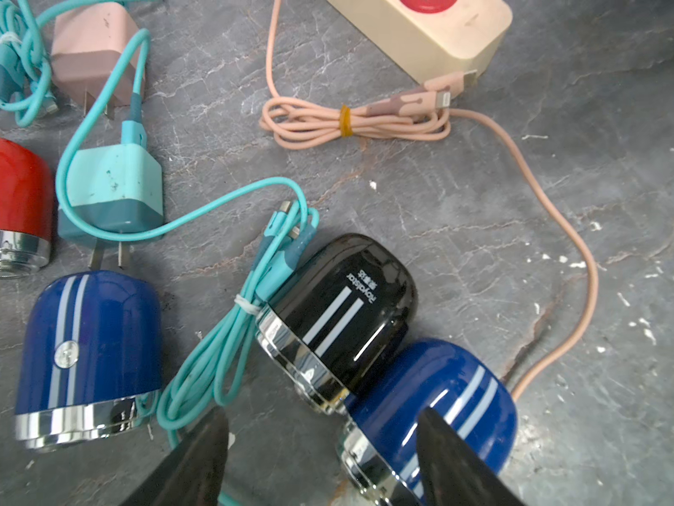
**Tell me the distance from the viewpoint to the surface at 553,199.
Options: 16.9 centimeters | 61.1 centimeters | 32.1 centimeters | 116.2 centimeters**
16.9 centimeters

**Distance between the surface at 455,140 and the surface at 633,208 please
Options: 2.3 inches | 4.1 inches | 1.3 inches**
4.1 inches

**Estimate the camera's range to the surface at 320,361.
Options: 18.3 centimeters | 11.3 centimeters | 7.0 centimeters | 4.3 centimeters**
11.3 centimeters

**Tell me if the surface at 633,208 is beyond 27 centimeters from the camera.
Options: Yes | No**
No

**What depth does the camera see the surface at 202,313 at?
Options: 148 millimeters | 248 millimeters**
148 millimeters

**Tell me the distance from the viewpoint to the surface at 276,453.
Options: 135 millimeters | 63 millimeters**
135 millimeters

